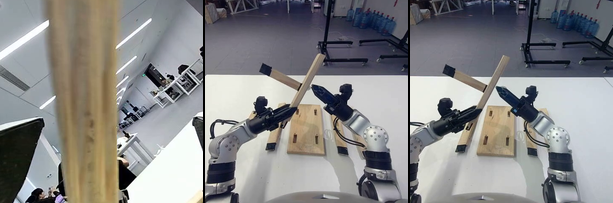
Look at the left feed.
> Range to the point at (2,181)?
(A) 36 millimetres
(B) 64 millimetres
B
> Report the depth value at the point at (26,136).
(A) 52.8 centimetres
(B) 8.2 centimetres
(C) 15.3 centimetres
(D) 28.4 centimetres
B
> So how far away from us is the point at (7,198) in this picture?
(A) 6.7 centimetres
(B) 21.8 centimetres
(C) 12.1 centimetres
A
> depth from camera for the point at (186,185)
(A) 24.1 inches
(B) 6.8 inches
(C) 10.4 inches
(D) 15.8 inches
D
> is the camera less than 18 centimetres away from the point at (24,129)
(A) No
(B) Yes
B
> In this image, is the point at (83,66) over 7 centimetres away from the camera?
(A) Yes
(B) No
A
